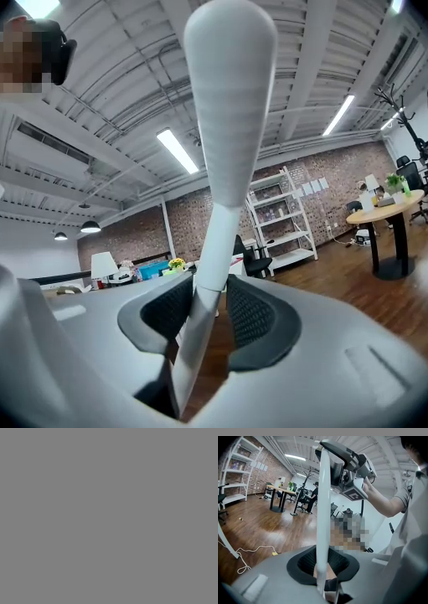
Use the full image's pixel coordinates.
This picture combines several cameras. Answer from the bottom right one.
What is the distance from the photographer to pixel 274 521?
1.012 metres

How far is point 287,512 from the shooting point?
1.697 meters

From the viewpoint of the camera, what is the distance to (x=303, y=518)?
6.340 feet

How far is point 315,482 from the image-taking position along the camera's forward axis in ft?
6.887

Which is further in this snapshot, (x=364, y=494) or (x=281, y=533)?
(x=281, y=533)

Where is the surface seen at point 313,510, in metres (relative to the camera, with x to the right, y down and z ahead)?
(-0.638, -0.642, 3.574)

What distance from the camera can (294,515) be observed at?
1749 mm

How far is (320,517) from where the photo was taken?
9.5cm

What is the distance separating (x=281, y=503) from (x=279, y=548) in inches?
70.19

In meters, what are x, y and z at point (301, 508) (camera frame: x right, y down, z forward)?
(-1.029, -0.556, 2.436)

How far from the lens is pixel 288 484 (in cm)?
122.6

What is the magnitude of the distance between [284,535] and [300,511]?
1704mm

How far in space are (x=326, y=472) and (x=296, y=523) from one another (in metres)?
1.579

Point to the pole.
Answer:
(323, 509)

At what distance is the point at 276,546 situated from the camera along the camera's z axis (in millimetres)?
618

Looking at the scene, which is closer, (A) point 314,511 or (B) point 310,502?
(B) point 310,502

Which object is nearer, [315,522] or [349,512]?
[315,522]

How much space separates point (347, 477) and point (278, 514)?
6.154ft
